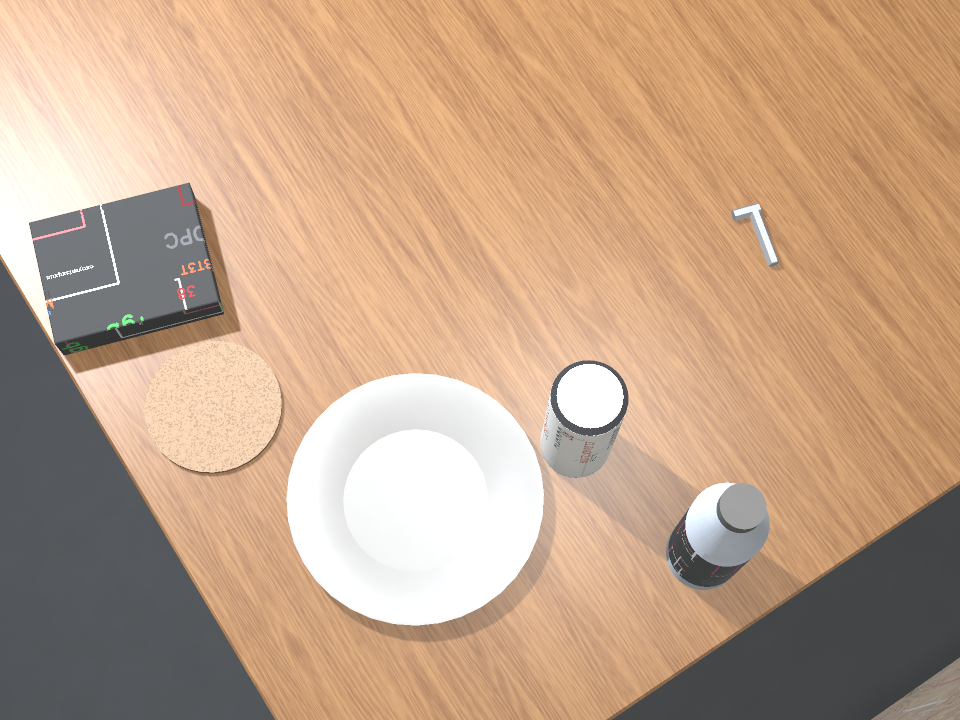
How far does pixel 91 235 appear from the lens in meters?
1.18

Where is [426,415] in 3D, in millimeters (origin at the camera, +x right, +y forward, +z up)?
(-40, 1167, -42)

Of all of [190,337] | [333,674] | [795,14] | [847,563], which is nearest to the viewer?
[333,674]

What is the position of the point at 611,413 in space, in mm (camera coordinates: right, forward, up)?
(88, 1040, -36)

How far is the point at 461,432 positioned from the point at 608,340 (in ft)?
0.45

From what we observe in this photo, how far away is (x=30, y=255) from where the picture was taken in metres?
1.21

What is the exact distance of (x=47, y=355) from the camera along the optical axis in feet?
7.12

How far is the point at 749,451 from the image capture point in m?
1.17

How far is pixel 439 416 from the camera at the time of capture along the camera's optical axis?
1167 mm

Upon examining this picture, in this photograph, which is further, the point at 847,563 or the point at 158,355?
the point at 847,563

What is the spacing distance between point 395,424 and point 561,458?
0.13 metres

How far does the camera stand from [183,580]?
208.1cm

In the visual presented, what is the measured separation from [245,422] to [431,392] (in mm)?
142

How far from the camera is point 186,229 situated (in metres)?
1.19

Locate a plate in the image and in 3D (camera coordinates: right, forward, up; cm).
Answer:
(415,499), at (-4.8, 115.2, -10.4)

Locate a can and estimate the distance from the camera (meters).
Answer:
(583, 418), 1.038 meters

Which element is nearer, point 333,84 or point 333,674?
point 333,674

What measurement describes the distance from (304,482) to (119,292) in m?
0.20

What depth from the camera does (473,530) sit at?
1.15 m
